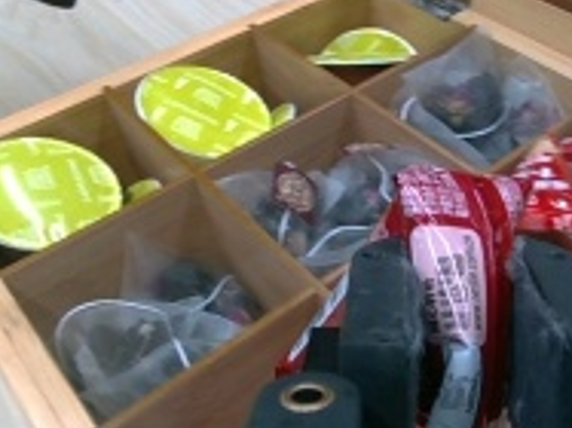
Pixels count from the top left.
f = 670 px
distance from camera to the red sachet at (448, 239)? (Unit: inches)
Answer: 3.7 in.
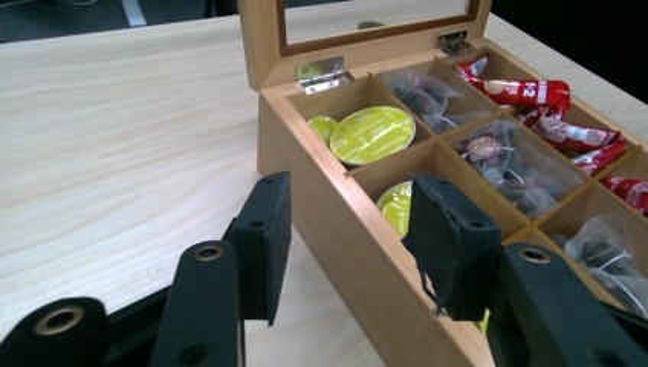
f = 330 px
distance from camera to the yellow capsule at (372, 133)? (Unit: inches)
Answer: 8.0 in.
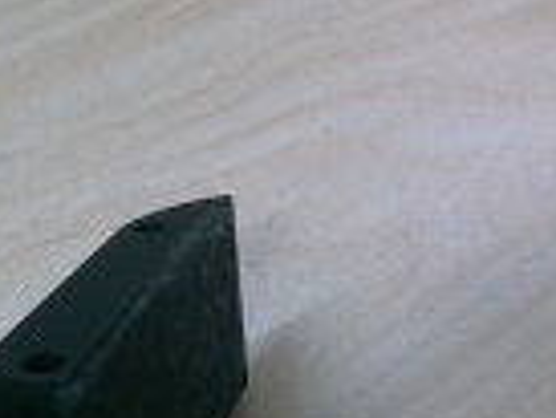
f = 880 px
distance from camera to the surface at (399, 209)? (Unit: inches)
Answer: 4.5 in.
